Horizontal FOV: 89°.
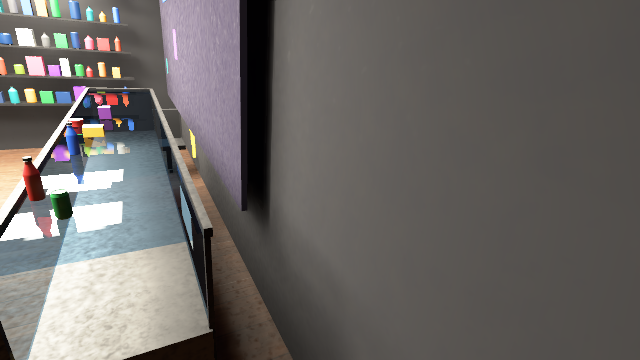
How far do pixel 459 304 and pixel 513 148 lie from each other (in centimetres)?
56.1

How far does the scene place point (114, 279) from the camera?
2.046 metres

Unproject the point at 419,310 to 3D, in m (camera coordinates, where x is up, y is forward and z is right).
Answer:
(-0.516, 1.303, 0.394)

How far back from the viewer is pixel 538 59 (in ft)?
2.694

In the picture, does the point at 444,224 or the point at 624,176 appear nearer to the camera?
the point at 624,176

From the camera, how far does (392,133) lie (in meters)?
1.327

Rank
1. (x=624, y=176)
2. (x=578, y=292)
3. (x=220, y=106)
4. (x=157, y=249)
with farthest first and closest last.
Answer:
1. (x=220, y=106)
2. (x=157, y=249)
3. (x=578, y=292)
4. (x=624, y=176)

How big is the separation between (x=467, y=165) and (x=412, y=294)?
1.946ft

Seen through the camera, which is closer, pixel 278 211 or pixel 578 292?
pixel 578 292

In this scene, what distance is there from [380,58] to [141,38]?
724.5 centimetres

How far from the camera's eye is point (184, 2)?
157.90 inches

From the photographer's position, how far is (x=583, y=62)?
0.740m

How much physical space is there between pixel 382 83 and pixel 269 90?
1332 millimetres

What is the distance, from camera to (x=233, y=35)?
231.3 cm

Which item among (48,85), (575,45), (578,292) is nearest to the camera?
(575,45)

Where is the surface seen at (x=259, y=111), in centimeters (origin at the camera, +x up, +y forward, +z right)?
(57.0, 274.0, -50.3)

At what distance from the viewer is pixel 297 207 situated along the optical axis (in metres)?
2.263

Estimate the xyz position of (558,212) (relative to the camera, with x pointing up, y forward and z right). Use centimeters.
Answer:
(-8.1, 82.0, 59.4)

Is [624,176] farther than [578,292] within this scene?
No

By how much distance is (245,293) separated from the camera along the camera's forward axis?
11.027 ft

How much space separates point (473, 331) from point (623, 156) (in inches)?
27.04

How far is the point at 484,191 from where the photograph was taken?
0.994 metres

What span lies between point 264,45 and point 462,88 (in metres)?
1.833
